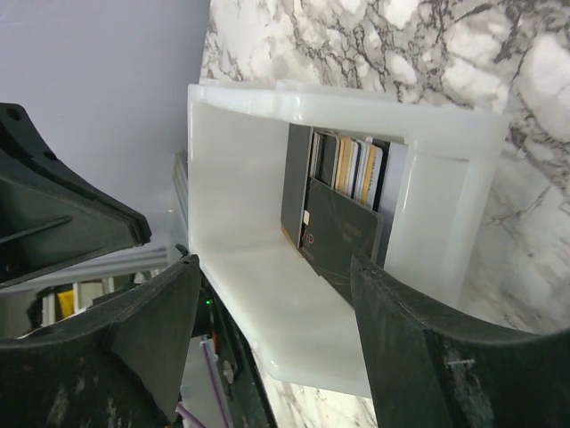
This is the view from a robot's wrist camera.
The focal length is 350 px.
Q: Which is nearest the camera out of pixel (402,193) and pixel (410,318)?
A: Pixel (410,318) is nearer.
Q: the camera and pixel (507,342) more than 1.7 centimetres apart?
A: Yes.
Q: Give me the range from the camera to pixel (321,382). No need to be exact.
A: Around 15 centimetres.
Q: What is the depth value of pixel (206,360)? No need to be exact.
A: Depth: 58 centimetres.
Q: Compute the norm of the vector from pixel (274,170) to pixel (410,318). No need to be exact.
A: Estimated: 20 centimetres.
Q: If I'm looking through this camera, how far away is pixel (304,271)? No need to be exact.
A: It's about 23 centimetres away.
